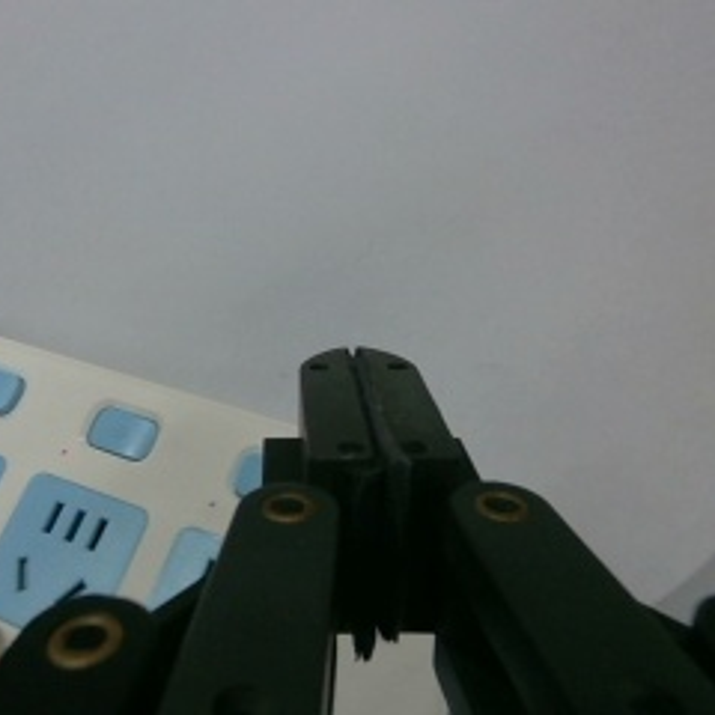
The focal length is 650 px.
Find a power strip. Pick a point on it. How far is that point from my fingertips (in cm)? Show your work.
Where the fingertips would meet: pixel (356, 400), depth ≈ 11.4 cm
Power strip: pixel (40, 481), depth ≈ 16.2 cm
Ahead = object depth − fingertip depth = 16.2 − 11.4 = 4.8 cm
Right of the fingertips ≈ -7.5 cm
Down from the fingertips ≈ 2.3 cm
Distance = √(ahead² + right² + down²) = √(4.8² + (-7.5)² + 2.3²) = 9.2 cm
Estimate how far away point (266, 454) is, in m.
0.089
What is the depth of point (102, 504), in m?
0.157
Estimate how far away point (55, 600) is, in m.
0.148
